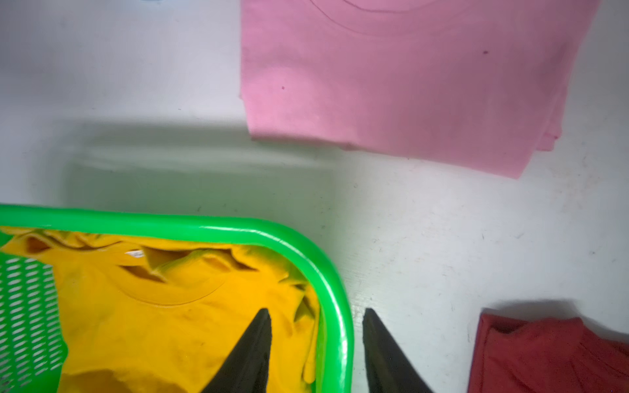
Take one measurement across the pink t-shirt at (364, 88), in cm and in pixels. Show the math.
Real size ≈ 27.8 cm
Opposite edges: (241, 88), (566, 88)
Size in pixels = 566 - 241 = 325 px
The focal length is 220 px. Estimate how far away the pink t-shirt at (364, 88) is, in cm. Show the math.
Distance = focal length · real size / size in pixels = 220 · 27.8 / 325 = 18.8 cm
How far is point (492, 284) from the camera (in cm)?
19.9
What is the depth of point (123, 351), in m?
0.24
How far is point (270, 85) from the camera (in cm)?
20.9
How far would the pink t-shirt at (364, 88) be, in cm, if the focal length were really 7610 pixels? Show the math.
Distance = focal length · real size / size in pixels = 7610 · 27.8 / 325 = 650.9 cm
